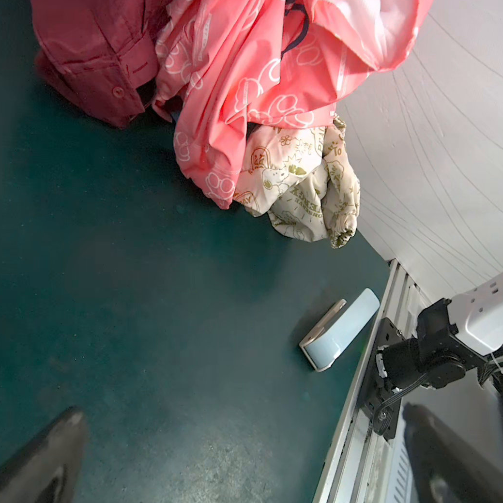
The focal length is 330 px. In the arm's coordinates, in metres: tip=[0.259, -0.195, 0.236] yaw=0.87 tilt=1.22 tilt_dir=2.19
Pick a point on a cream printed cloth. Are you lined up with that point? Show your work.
Cream printed cloth: pixel (303, 184)
Going straight down, the gripper lands at: (69, 493)
Error right in the image ~ 0.175 m
Error up in the image ~ 0.318 m
Image right, in the arm's axes = (cos(yaw), sin(yaw)) = (cos(0.87), sin(0.87)) = (0.645, 0.764)
Image up, in the arm's axes = (-sin(yaw), cos(yaw)) = (-0.764, 0.645)
Move = error right * image right + error up * image up = 0.175 * (0.645, 0.764) + 0.318 * (-0.764, 0.645) = (-0.130, 0.339) m
Goal = tip + move = (0.259, -0.195) + (-0.130, 0.339) = (0.129, 0.144) m
Length of the move = sqrt((-0.130)**2 + 0.339**2) = 0.363 m
Lined up (within 0.02 m)? 0.363 >= 0.02, so no
